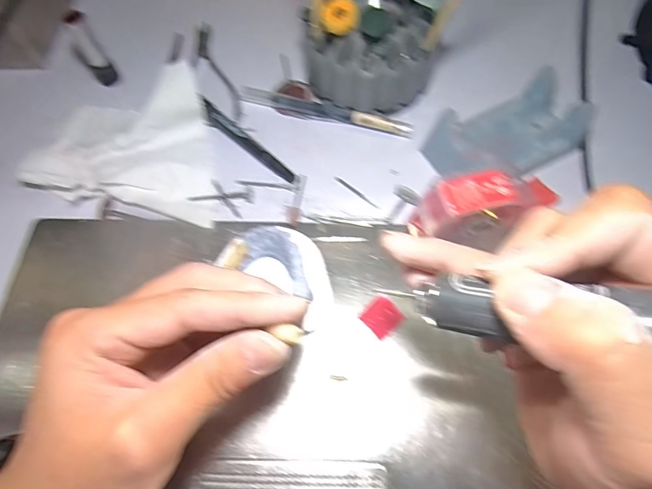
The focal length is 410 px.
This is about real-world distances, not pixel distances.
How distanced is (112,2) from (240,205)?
0.986ft

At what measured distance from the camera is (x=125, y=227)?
0.302 m

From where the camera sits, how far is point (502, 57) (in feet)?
1.172

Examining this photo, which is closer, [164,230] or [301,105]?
[164,230]

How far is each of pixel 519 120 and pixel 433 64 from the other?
91 mm

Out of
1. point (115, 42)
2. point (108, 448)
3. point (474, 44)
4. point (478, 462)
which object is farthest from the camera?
point (115, 42)

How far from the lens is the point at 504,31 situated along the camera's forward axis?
1.188 feet

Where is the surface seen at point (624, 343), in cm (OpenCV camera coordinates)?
(7.3, 2.4, 10.1)

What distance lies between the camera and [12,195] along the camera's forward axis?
314 millimetres

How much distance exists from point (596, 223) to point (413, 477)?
17.0 cm

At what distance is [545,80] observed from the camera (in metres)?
0.307

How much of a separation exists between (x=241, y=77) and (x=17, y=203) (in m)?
0.305

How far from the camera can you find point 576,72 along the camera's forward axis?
0.339 meters

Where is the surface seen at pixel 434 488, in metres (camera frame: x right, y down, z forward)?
(0.058, 0.131, 0.222)

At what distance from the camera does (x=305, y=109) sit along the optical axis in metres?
0.334

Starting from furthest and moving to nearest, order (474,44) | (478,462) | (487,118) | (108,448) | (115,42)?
(115,42) > (474,44) > (487,118) > (478,462) > (108,448)

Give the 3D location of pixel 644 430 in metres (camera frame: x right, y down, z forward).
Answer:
(0.079, 0.046, 0.103)

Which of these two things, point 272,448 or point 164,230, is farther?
point 164,230

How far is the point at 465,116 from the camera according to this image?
1.067 ft

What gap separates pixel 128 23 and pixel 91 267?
0.290 m

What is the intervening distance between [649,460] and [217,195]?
0.275 m

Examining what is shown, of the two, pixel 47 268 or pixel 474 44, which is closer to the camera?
pixel 47 268

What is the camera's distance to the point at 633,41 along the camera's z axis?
0.361m
